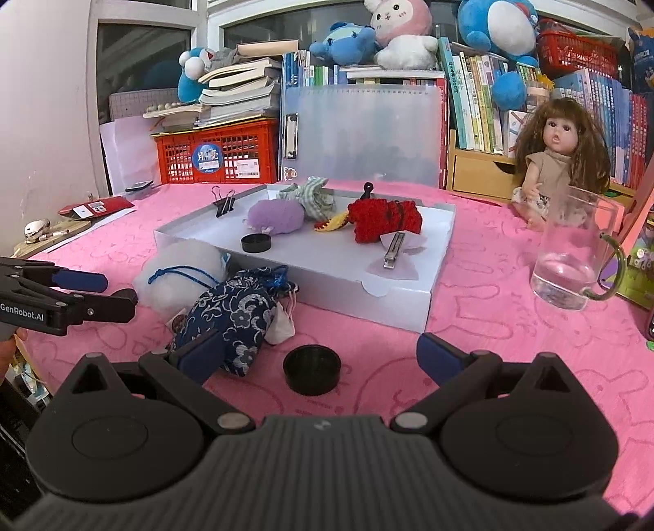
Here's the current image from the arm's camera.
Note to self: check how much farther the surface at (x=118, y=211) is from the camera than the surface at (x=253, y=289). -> approximately 341 mm
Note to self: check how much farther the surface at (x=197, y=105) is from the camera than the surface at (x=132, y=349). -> approximately 407 mm
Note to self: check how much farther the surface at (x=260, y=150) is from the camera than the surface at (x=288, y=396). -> approximately 473 mm
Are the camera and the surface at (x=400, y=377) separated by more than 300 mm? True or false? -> false
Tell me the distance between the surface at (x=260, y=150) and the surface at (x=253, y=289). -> approximately 526 mm
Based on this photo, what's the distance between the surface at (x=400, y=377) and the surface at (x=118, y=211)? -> approximately 616 mm
